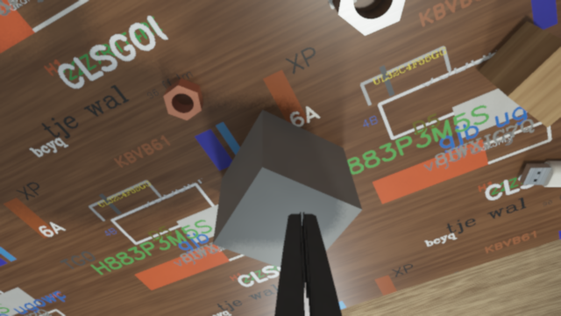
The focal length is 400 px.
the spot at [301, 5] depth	17.3 cm
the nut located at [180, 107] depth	19.4 cm
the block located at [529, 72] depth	16.5 cm
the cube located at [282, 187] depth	16.6 cm
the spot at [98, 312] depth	28.9 cm
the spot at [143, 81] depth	19.0 cm
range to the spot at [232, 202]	18.0 cm
